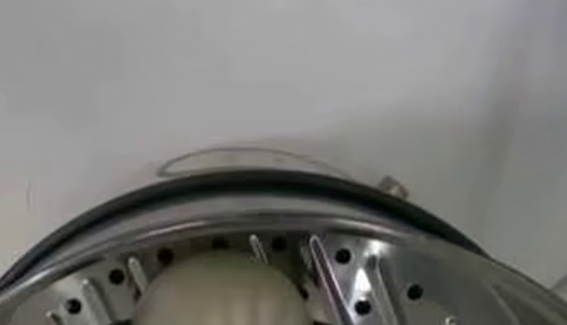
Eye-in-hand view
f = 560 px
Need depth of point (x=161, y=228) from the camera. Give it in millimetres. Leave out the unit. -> 163
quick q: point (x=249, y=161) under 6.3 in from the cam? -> no
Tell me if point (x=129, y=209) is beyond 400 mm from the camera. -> no
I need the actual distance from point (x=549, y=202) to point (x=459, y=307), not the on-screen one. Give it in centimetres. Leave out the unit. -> 19.6
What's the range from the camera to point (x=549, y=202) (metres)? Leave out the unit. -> 0.413
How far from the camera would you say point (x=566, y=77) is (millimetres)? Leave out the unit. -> 404
